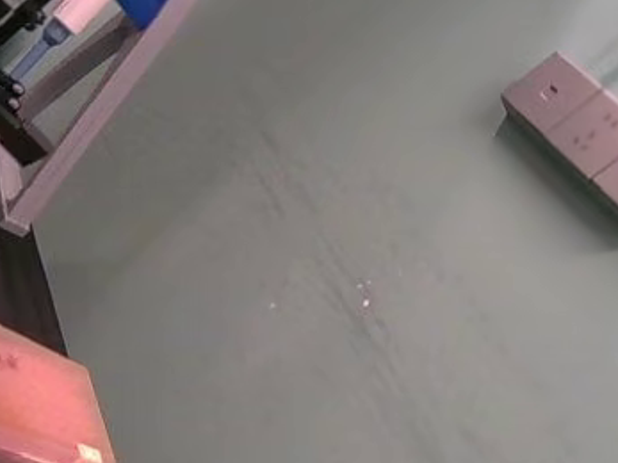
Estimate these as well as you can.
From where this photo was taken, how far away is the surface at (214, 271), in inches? 39.6in.
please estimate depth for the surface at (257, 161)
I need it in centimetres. 107.1cm.
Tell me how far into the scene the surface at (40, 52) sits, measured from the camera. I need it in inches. 21.6in.
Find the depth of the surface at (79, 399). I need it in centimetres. 42.7cm.
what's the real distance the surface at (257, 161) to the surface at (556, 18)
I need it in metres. 0.452m.
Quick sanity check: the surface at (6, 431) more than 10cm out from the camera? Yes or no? Yes.
